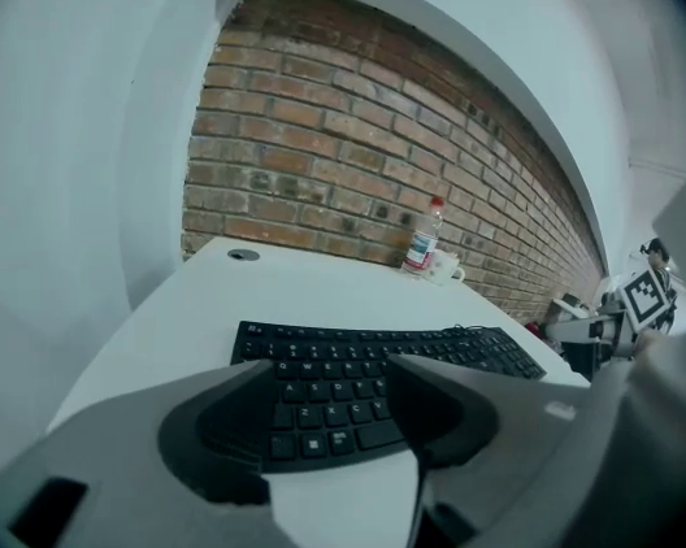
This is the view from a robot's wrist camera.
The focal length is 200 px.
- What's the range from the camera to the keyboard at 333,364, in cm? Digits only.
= 16.2
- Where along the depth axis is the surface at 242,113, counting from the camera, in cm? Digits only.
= 32.5
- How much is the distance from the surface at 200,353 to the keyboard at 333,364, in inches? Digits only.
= 4.9
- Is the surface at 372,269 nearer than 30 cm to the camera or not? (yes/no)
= No
